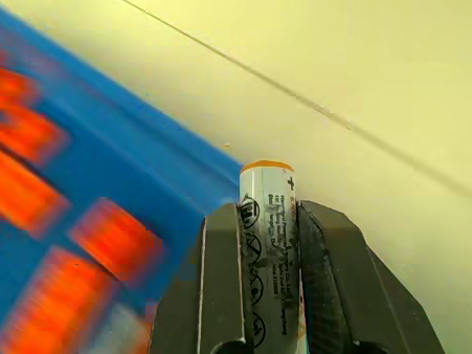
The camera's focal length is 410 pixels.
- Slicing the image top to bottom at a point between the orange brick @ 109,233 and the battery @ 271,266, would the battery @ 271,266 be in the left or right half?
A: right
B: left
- A
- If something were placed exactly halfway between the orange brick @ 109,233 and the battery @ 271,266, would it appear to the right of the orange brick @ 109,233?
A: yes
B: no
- A
